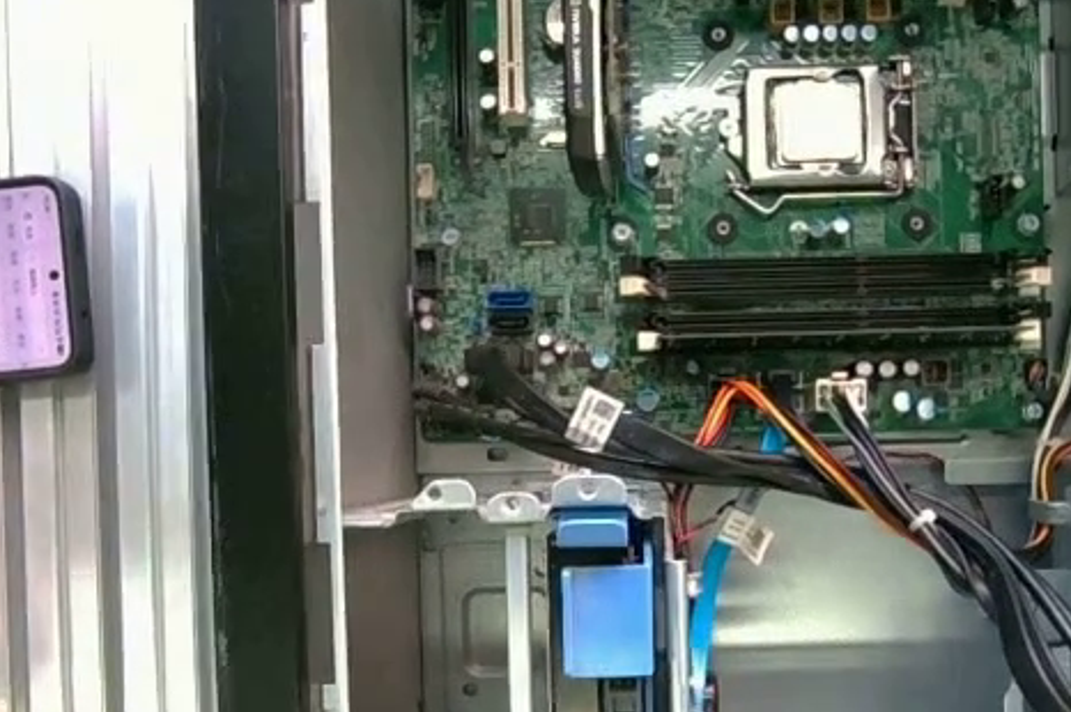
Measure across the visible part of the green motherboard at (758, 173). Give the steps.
True size ≈ 24.2 cm
Edge pixels: (414, 173), (1042, 173)
Size in pixels = 1042 - 414 = 628 px
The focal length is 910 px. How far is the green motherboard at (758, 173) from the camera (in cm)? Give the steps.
Distance from the camera = focal length × true size / size in pixels = 910 × 24.2 / 628 = 35.1 cm
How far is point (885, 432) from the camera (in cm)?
35.2
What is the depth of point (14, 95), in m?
0.368
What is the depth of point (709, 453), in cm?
28.7
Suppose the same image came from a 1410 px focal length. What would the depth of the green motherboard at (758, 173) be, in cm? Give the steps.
Distance from the camera = focal length × true size / size in pixels = 1410 × 24.2 / 628 = 54.3 cm
